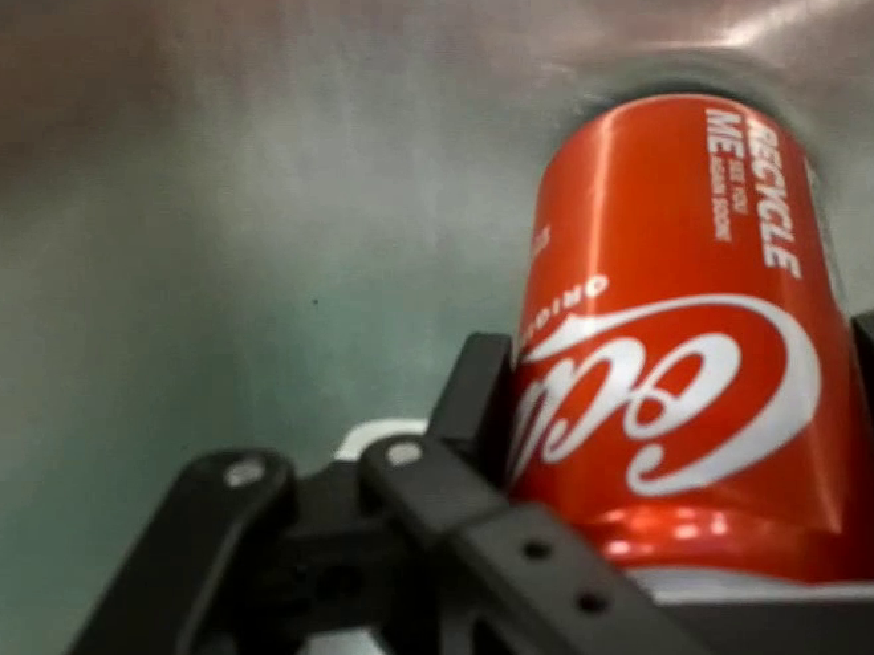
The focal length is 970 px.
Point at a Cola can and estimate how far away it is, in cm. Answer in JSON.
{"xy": [681, 212], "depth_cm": 15.2}
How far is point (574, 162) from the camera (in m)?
0.17
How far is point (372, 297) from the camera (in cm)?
23.4
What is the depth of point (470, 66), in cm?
19.5
